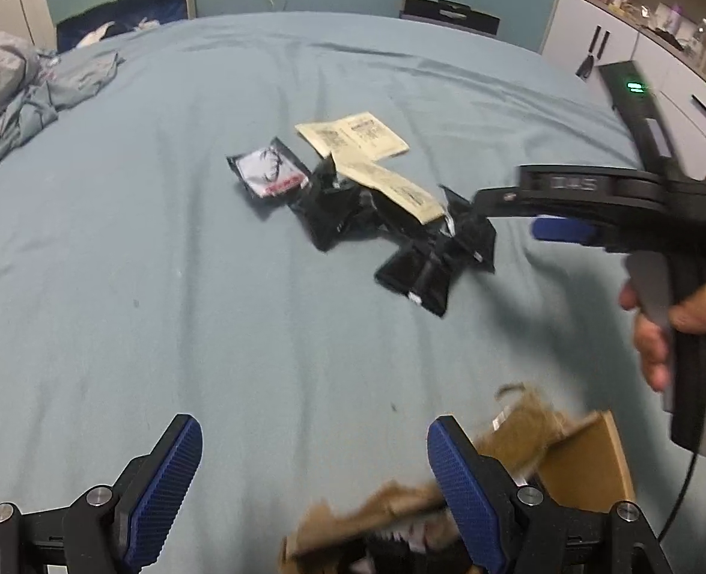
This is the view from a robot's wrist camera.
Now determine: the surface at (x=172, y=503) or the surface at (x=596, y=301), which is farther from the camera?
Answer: the surface at (x=596, y=301)
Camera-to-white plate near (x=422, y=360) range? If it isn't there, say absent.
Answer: absent
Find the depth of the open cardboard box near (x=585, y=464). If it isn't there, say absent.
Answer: 16.4 centimetres
